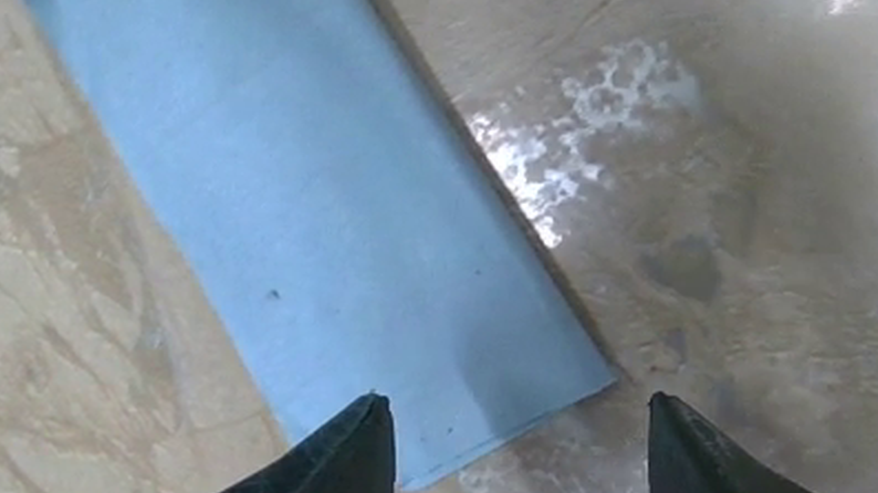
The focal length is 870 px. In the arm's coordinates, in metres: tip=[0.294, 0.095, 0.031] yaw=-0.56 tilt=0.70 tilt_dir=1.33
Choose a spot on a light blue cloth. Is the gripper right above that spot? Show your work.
Light blue cloth: pixel (363, 264)
Spot straight below the gripper: (549, 375)
Gap right in the picture ≈ -0.039 m
Gap up in the picture ≈ 0.021 m
Picture right, in the arm's axes = (cos(yaw), sin(yaw)) = (cos(-0.56), sin(-0.56)) = (0.847, -0.531)
Picture up, in the arm's axes = (-sin(yaw), cos(yaw)) = (0.531, 0.847)
Move = gap right · picture right + gap up · picture up = -0.039 · (0.847, -0.531) + 0.021 · (0.531, 0.847) = (-0.022, 0.038) m
Goal = tip + move = (0.294, 0.095) + (-0.022, 0.038) = (0.272, 0.133) m
Distance to move = √((-0.022)² + 0.038²) = 0.044 m
Lined up (within 0.02 m)? 0.044 ≥ 0.02, so no
